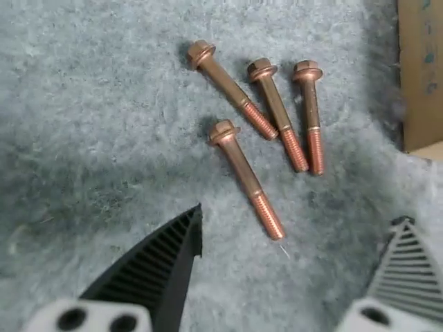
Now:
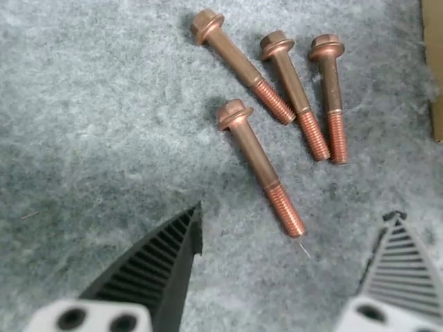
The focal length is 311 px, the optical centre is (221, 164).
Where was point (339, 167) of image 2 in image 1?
[317, 178]
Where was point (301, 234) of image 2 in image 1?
[281, 237]
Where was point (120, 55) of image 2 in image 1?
[125, 80]
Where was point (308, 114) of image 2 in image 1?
[289, 131]
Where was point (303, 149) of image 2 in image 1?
[285, 162]
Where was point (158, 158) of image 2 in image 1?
[157, 170]
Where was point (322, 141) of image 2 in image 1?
[301, 155]
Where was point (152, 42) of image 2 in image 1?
[153, 68]
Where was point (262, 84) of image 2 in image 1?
[249, 105]
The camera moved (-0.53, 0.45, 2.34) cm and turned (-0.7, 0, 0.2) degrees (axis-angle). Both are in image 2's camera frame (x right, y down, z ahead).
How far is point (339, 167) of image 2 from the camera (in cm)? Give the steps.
In image 1: (317, 178)
Lens distortion: small
Without the rotation = (317, 178) rotated by (0.7, 0, -0.2) degrees = (317, 174)
Disparity in x = 317 − 339 = -22 px
Pixels from centre = 317 − 221 = 96 px
Depth = (focal length × move right − pixels from centre × move ahead) ÷ disparity = (311 × (-0.53) − 96 × 2.34) ÷ (-22) = (-164.83 − 224.64) ÷ (-22) = -389.47 ÷ (-22) = 17.7 cm
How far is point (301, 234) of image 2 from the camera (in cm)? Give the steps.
In image 1: (281, 237)
Lens distortion: small
Without the rotation = (281, 237) rotated by (0.7, 0, -0.2) degrees = (281, 233)
Disparity in x = 281 − 301 = -20 px
Pixels from centre = 281 − 221 = 60 px
Depth = (focal length × move right − pixels from centre × move ahead) ÷ disparity = (311 × (-0.53) − 60 × 2.34) ÷ (-20) = (-164.83 − 140.4) ÷ (-20) = -305.23 ÷ (-20) = 15.3 cm
